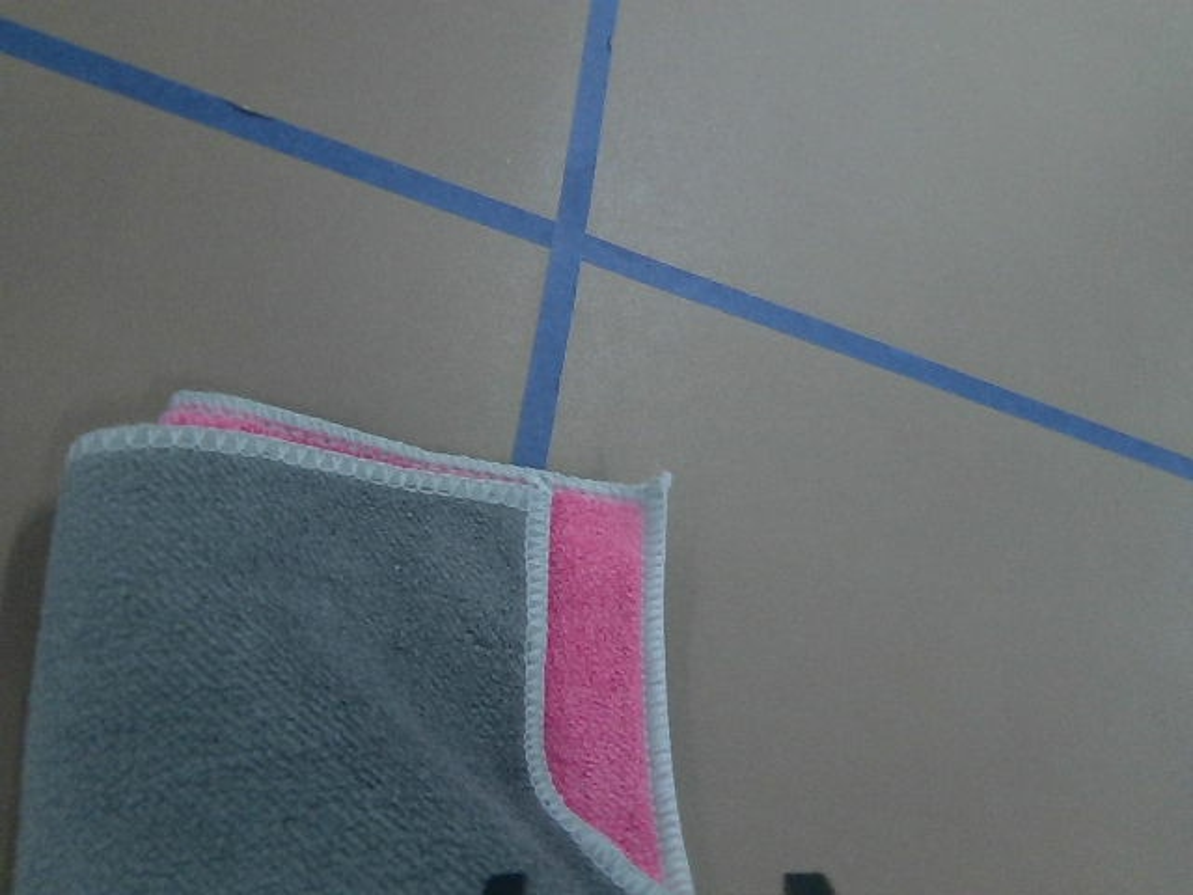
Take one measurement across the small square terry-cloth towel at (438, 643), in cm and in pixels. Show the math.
True size ≈ 14.3 cm
Edges: (40, 643), (664, 643)
Size in pixels = 664 - 40 = 624 px
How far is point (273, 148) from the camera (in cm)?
24.1
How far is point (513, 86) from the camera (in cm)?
28.0
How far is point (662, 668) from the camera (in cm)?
23.1
